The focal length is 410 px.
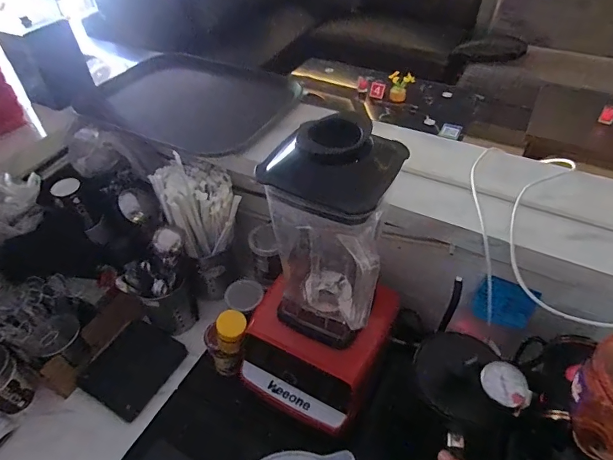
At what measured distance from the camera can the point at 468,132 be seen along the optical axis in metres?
2.19

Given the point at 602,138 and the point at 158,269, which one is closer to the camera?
the point at 158,269

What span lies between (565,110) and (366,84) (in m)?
0.91

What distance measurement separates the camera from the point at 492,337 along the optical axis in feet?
2.05

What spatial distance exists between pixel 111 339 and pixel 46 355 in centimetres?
10.3

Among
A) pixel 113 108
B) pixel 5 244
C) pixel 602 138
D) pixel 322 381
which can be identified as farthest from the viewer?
pixel 602 138

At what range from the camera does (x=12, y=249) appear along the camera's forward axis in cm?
65.8

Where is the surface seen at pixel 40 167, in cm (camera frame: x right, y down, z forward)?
(-47.5, -11.1, 71.8)

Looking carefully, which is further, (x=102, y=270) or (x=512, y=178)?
(x=102, y=270)

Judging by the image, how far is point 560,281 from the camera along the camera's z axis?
1.805 ft

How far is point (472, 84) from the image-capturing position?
2.39 m

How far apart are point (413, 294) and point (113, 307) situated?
51.7cm

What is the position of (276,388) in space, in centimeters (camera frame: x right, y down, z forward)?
(-4.5, 23.6, 60.6)

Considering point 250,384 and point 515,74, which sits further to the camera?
point 515,74

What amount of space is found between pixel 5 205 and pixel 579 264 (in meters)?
0.85

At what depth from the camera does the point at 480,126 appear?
216.2cm

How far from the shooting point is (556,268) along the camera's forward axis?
0.55 m

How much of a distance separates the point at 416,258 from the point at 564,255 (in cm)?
19.9

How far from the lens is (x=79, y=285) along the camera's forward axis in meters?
0.68

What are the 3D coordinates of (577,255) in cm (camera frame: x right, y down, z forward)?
(35.2, 3.3, 53.4)

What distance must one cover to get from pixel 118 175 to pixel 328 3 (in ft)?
7.73

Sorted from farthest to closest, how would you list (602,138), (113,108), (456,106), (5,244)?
(456,106) → (602,138) → (113,108) → (5,244)

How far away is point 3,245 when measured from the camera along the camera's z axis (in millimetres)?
645
